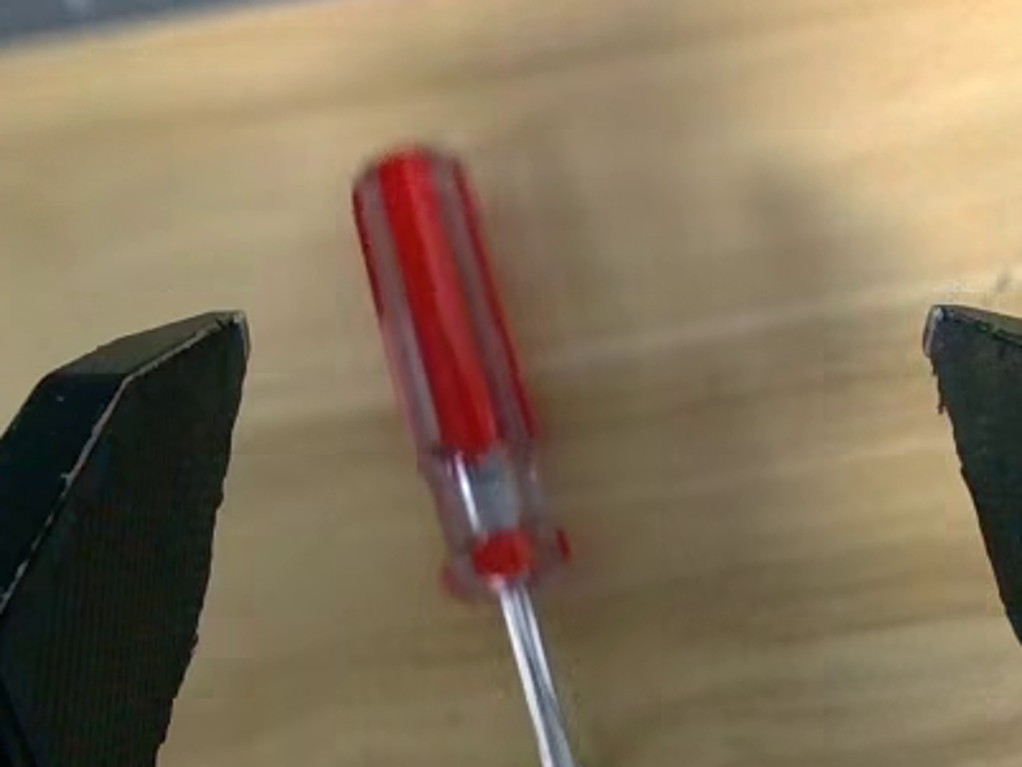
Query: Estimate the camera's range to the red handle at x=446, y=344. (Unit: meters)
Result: Somewhere near 0.17 meters.
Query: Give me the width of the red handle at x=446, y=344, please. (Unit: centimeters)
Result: I'd estimate 2 centimeters.
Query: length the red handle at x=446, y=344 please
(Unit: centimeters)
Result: Best guess, 8 centimeters.
